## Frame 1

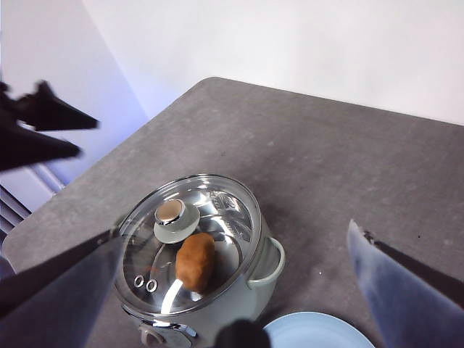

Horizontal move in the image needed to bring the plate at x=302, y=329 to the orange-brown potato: left.
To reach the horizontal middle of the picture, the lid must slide right.
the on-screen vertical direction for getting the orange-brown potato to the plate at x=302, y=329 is down
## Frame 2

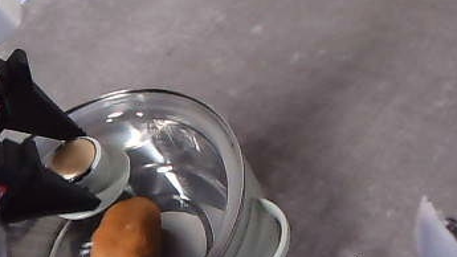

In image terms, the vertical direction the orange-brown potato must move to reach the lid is up.
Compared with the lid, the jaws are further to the right in the image.
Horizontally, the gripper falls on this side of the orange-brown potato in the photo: right
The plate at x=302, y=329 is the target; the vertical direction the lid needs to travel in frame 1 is down.
